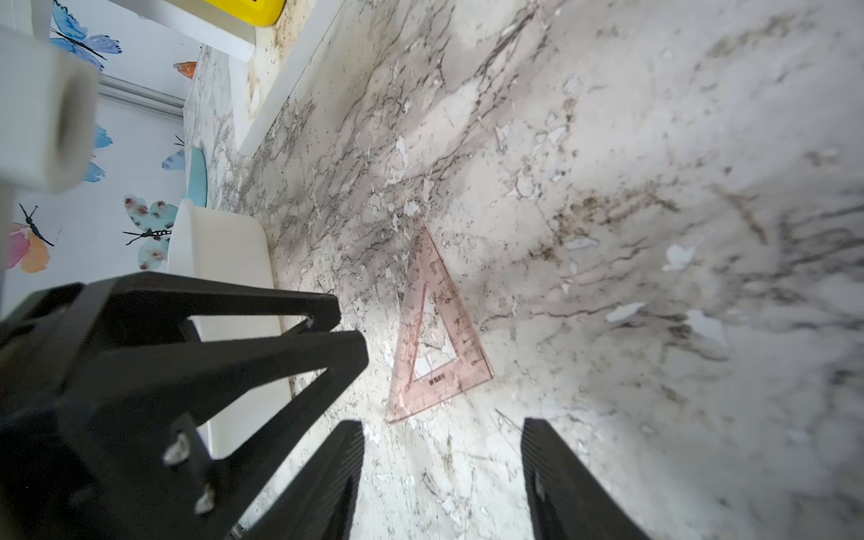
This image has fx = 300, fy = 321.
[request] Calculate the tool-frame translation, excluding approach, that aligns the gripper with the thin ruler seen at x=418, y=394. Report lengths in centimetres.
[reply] left 0.9, down 4.4
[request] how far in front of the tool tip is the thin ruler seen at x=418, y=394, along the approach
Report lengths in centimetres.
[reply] 5.7
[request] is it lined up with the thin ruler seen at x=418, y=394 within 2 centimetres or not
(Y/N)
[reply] N.
